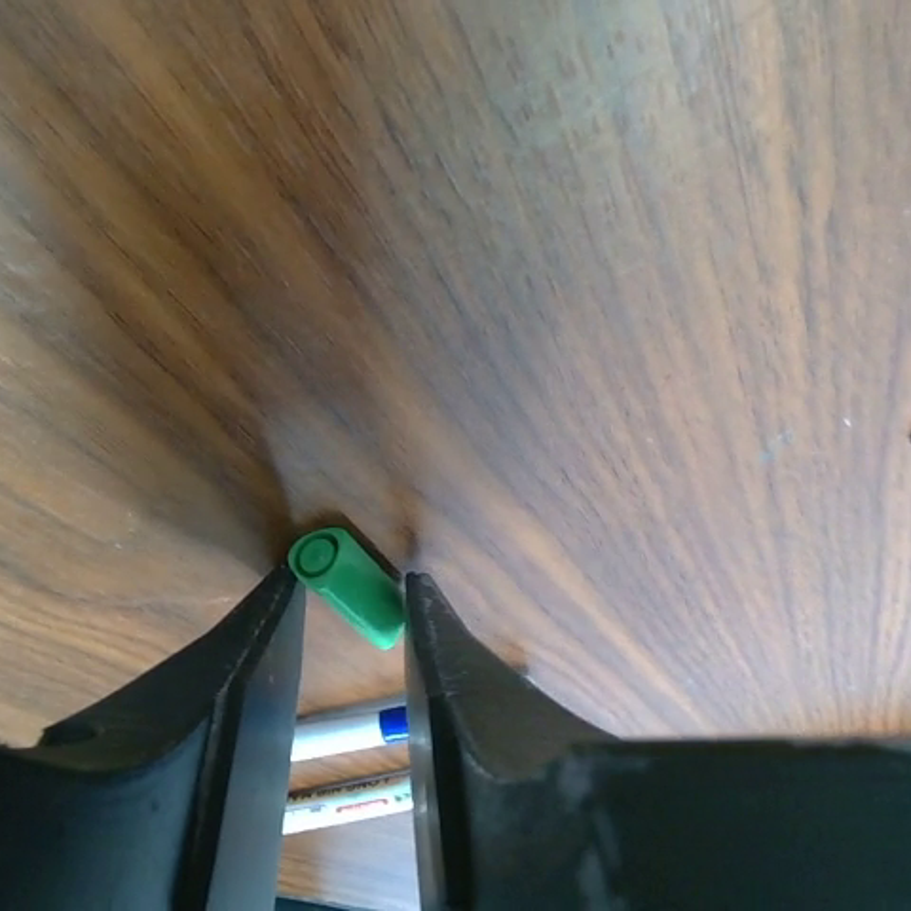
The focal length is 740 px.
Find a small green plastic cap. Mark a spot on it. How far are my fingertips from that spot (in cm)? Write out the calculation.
Where the fingertips would meet: at (350, 584), depth: about 14.8 cm
Small green plastic cap: at (327, 558), depth: about 13.2 cm
Ahead = object depth - fingertip depth = 13.2 - 14.8 = -1.6 cm
Right of the fingertips: about -0.3 cm
Down from the fingertips: about -0.7 cm
Distance = sqrt(ahead^2 + right^2 + down^2) = sqrt((-1.6)^2 + (-0.3)^2 + (-0.7)^2) = 1.8 cm
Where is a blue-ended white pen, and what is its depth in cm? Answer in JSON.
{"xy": [369, 725], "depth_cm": 19.8}
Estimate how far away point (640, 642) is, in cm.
19.5
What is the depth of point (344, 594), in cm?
13.5
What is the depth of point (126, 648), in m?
0.161
